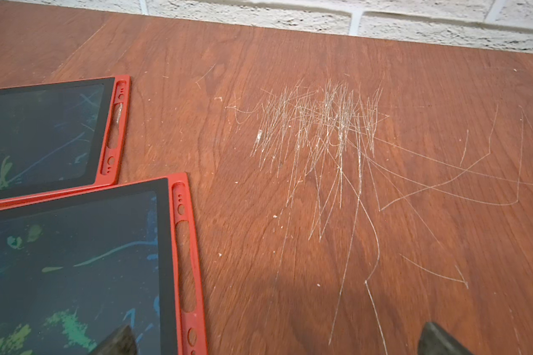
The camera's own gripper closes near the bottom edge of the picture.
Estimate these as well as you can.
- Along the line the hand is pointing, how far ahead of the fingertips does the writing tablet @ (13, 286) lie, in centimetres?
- 6.1 centimetres
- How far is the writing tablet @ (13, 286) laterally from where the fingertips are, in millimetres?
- left by 161 millimetres
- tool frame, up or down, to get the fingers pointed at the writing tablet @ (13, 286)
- down
